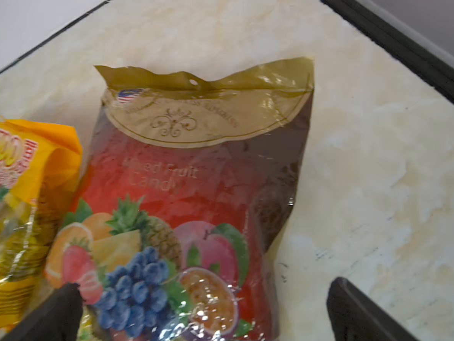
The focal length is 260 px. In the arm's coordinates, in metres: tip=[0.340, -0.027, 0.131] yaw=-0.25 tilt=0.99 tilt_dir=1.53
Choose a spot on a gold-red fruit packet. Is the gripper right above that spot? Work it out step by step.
Gold-red fruit packet: at (189, 207)
Where the gripper would land: (234, 292)
Error right in the picture ~ -0.027 m
Error up in the picture ~ 0.048 m
Picture right, in the arm's axes = (cos(yaw), sin(yaw)) = (cos(-0.25), sin(-0.25)) = (0.969, -0.247)
Picture up, in the arm's axes = (-sin(yaw), cos(yaw)) = (0.247, 0.969)
Move = error right * picture right + error up * picture up = -0.027 * (0.969, -0.247) + 0.048 * (0.247, 0.969) = (-0.014, 0.053) m
Target = tip + move = (0.340, -0.027) + (-0.014, 0.053) = (0.326, 0.026) m
Length of the move = sqrt((-0.014)**2 + 0.053**2) = 0.055 m
Lined up (within 0.02 m)? 0.055 >= 0.02, so no
